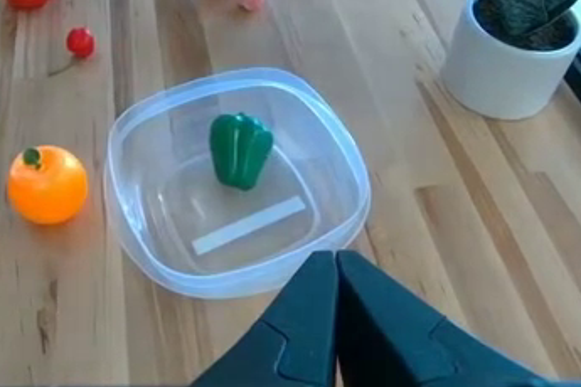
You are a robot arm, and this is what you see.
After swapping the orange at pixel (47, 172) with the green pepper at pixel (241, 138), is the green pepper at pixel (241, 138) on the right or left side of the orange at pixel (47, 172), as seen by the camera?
left
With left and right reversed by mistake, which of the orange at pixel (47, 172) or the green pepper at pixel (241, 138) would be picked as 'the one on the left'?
the green pepper
